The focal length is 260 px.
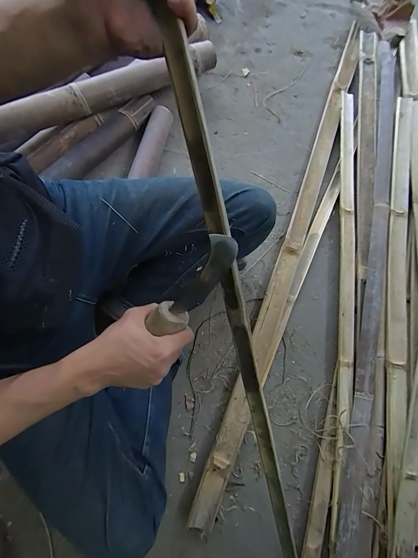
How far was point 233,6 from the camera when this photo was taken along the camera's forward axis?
89.4cm

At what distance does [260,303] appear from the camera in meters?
0.668

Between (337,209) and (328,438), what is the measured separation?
0.576m

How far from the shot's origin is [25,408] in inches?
11.35

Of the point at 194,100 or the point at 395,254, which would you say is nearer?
the point at 194,100

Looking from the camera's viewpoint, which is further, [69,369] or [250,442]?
[250,442]

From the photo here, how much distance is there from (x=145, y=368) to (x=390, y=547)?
26.94 inches

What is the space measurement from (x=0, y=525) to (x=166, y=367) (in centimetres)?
57.1

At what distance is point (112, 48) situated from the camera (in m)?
0.250

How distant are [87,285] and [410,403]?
736 millimetres

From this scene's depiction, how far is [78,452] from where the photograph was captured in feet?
1.341

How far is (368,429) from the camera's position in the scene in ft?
1.983

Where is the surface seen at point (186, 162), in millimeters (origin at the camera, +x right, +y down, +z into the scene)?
(-65, -338, 761)

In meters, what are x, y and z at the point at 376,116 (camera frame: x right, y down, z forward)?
(0.496, -0.481, 0.778)

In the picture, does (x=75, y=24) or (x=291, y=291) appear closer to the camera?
(x=75, y=24)

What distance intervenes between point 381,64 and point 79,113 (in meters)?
0.904

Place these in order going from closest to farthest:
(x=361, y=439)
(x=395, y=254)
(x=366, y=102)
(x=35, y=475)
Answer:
(x=35, y=475) < (x=361, y=439) < (x=395, y=254) < (x=366, y=102)

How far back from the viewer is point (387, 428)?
61.1cm

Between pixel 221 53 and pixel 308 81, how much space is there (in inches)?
11.46

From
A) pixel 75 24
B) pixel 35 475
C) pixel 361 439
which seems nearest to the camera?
pixel 75 24

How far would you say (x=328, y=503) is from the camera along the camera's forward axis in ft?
1.923

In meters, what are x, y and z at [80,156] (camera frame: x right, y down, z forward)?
(-0.337, -0.322, 0.692)

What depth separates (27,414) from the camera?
293 millimetres
